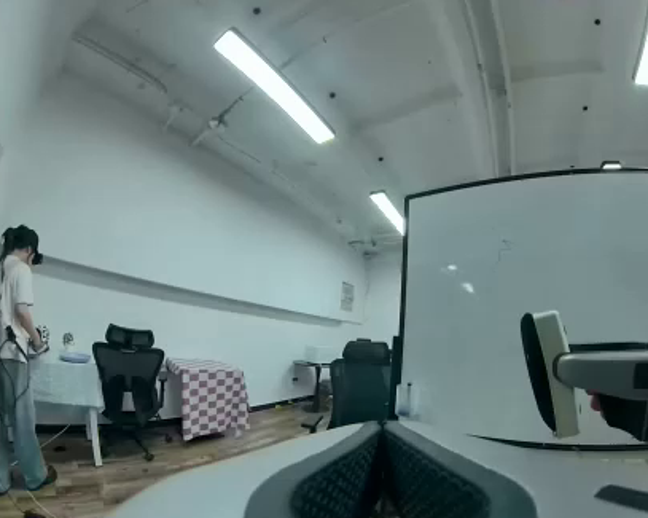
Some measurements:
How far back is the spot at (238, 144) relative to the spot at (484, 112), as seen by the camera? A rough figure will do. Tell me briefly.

Something like 0.7 m.

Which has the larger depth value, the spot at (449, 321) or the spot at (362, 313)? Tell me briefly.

The spot at (362, 313), it's more distant.

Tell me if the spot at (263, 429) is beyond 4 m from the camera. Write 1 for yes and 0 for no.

0

